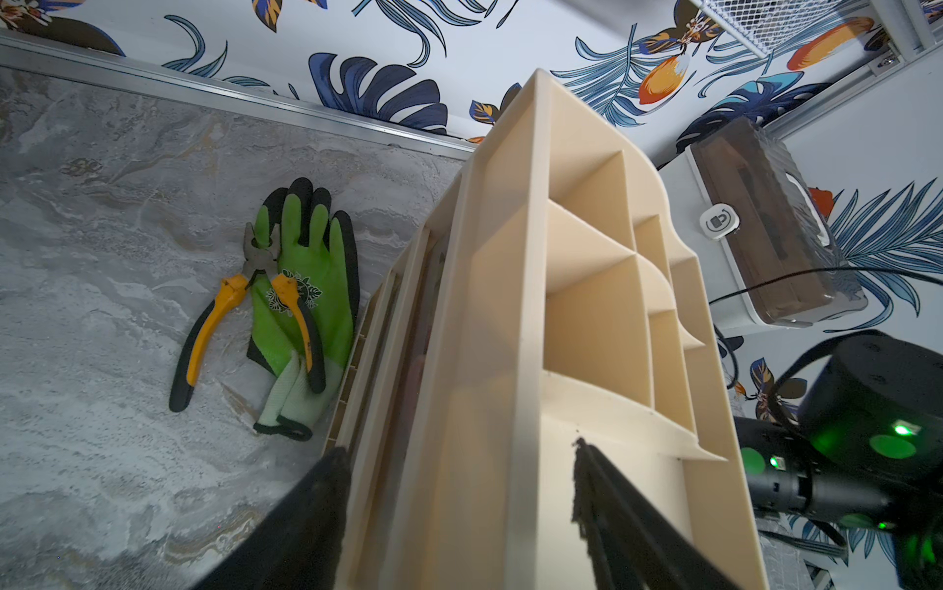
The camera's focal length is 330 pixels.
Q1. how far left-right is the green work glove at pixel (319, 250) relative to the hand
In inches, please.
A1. 5.8 in left, approximately.

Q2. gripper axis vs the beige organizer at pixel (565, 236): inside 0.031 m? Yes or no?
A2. No.

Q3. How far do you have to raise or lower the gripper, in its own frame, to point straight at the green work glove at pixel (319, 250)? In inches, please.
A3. It's 1.6 in down.

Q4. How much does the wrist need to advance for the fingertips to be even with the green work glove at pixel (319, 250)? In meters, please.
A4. About 0.252 m along the axis.

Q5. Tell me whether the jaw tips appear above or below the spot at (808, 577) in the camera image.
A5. In the camera image, the jaw tips are above the spot at (808, 577).

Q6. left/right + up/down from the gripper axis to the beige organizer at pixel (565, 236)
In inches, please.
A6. Shift 1.6 in right and 1.7 in up.

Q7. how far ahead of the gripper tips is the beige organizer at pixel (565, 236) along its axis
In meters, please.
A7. 0.065 m or so.

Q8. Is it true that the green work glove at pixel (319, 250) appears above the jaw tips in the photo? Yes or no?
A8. Yes.

